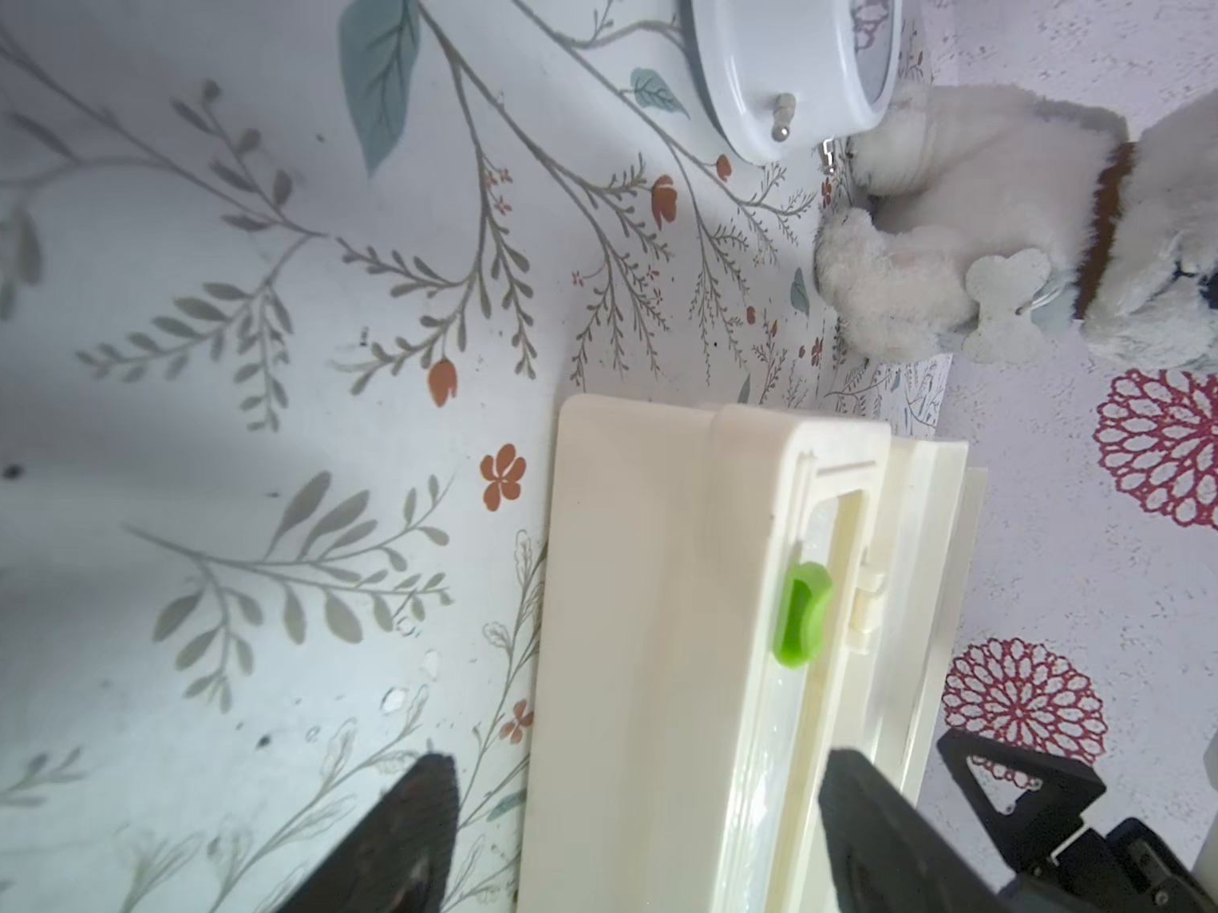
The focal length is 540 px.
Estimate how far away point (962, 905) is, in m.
0.06
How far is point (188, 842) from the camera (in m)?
0.11
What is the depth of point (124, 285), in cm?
8.7
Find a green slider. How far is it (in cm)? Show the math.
Position in the image: (800, 612)
Opposite edges: (792, 669), (813, 561)
Span in pixels = √((813 - 792)² + (669 - 561)²) = 110 px
Real span ≈ 2.5 cm
Distance from the camera = focal length × real span / span in pixels = 540 × 2.5 / 110 = 12.3 cm
